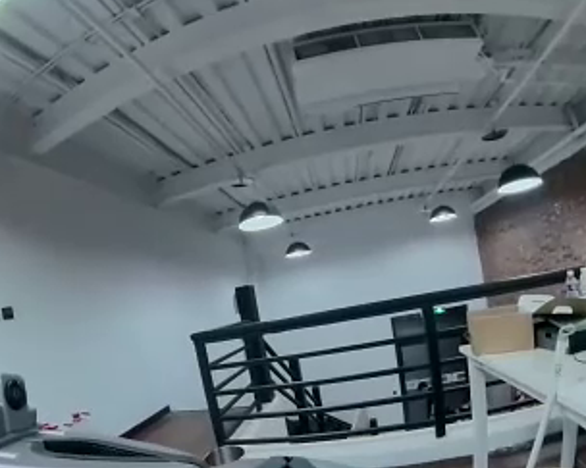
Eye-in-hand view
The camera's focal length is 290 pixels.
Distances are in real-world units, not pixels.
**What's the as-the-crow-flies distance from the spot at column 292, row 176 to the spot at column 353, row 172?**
roughly 0.98 m

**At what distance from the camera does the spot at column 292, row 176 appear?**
roughly 4.43 m

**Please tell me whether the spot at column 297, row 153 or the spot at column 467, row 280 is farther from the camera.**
the spot at column 467, row 280

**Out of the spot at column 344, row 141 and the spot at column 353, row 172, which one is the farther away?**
the spot at column 353, row 172

